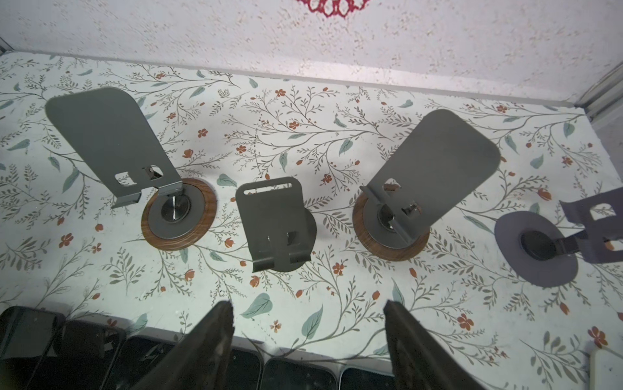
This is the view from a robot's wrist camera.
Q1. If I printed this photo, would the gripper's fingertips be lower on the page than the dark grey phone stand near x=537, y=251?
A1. Yes

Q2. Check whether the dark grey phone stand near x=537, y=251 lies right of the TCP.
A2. Yes

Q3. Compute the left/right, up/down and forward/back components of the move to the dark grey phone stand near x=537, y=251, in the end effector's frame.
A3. Right: 265 mm, down: 85 mm and forward: 129 mm

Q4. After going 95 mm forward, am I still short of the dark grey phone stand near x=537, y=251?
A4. Yes

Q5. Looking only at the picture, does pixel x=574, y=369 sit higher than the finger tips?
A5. No

